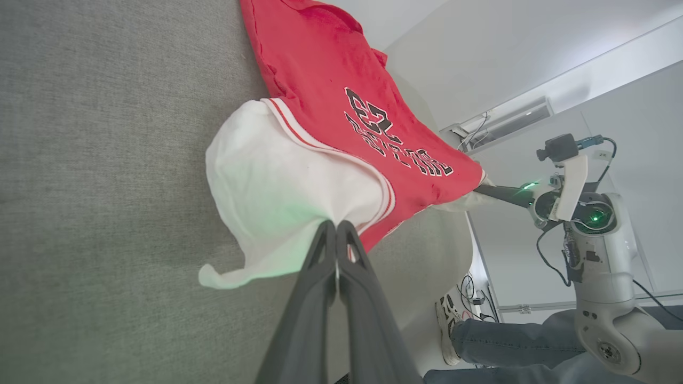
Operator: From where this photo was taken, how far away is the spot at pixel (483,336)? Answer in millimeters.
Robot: 918mm
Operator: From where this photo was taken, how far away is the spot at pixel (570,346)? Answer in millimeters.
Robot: 703mm
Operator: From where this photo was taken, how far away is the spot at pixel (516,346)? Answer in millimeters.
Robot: 818mm
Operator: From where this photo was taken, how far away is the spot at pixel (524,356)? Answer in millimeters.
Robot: 791mm
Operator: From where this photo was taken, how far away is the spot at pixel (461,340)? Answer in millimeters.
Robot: 978mm
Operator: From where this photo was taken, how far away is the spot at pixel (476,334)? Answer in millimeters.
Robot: 943mm
